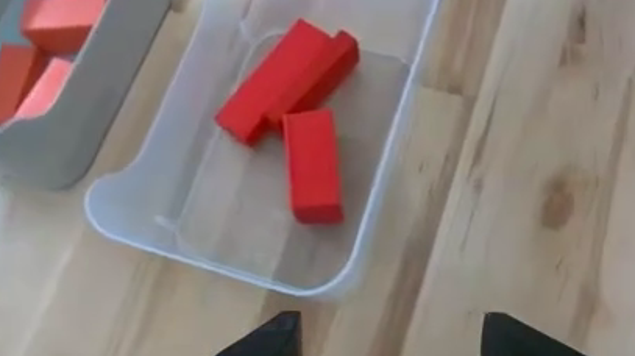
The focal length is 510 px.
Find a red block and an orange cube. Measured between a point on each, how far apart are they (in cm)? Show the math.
Red block: pixel (311, 133), depth: about 30.1 cm
Orange cube: pixel (61, 16), depth: about 34.1 cm
Gap across the image: about 19.6 cm
Depth gap = 34.1 - 30.1 = 4.0 cm
Distance = sqrt(gap across the image^2 + depth gap^2) = sqrt(19.6^2 + 4.0^2) = 20.0 cm
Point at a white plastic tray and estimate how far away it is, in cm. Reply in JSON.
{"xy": [192, 205], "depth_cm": 33.2}
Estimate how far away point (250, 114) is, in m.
0.32
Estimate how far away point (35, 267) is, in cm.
32.9
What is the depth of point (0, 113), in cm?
34.2
